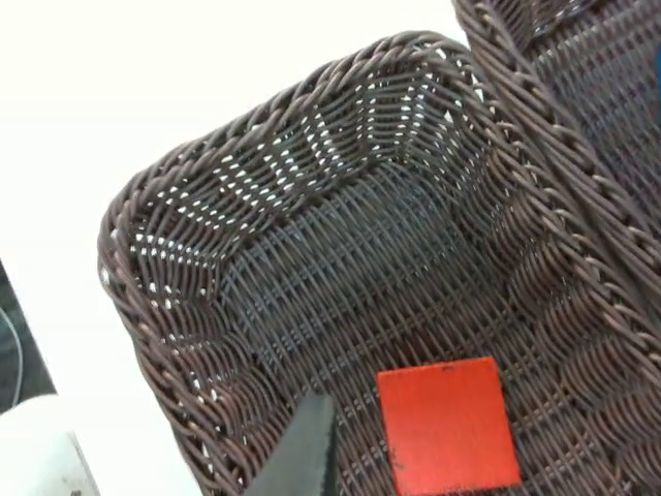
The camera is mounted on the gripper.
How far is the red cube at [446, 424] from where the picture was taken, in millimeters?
250

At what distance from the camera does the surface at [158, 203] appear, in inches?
11.2

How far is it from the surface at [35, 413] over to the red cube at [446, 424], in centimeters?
46.9

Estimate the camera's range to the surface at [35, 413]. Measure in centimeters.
58.7

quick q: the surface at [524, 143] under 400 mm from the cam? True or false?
true

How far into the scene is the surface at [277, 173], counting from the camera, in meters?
0.307

